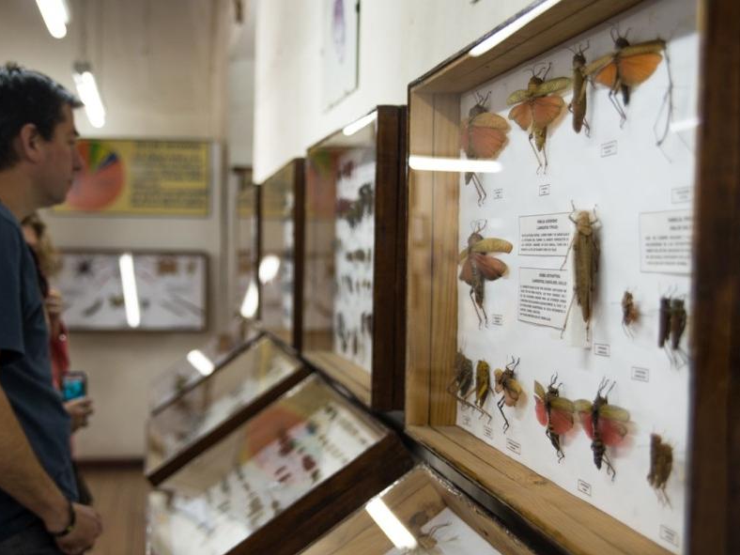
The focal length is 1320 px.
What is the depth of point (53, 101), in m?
2.32
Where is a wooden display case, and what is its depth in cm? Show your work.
Pixel: (359, 255)
Endpoints: (359, 396), (362, 117)
Apparent span = √((362 − 359)² + (396 − 117)²) = 279 px
True span ≈ 44.8 cm
Depth = focal length × true span / apparent span = 1320 × 44.8 / 279 = 212.0 cm
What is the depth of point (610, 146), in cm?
139.8
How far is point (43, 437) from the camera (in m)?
2.21
